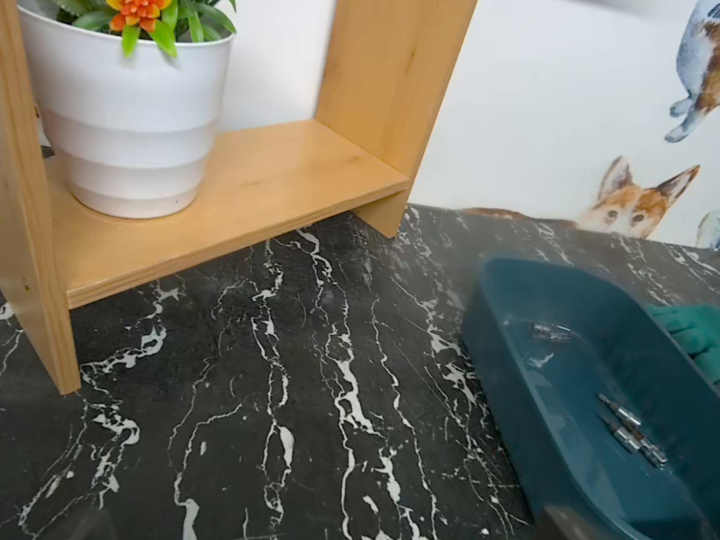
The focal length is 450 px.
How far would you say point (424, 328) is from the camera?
1.370ft

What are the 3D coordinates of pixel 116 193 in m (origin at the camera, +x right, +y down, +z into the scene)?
(-0.161, -0.047, 0.283)

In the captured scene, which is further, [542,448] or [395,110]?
[395,110]

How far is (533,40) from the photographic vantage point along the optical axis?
546mm

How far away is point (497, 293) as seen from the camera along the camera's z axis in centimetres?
43.5

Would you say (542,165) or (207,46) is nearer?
(207,46)

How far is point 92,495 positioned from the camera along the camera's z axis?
23.5cm

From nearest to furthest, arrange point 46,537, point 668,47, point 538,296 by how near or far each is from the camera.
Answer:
point 46,537 < point 538,296 < point 668,47

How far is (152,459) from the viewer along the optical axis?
25.9cm

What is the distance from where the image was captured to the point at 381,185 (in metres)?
0.45

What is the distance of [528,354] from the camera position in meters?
0.42

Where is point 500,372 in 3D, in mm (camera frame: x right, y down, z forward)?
(103, 72, 340)

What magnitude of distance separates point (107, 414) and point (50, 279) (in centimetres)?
9.3

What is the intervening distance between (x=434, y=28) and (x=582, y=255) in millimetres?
353

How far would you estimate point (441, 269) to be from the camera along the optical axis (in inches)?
19.68

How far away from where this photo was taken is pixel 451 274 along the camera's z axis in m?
0.50

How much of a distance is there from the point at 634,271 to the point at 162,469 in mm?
610

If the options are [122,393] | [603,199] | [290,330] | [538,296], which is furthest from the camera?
[603,199]

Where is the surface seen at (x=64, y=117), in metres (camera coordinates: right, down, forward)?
(-0.171, -0.082, 0.246)

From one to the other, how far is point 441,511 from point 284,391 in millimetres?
128

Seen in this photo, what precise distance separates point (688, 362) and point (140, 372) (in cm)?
41.6

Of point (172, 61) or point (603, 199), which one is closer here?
point (172, 61)

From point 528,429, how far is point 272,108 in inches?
16.73
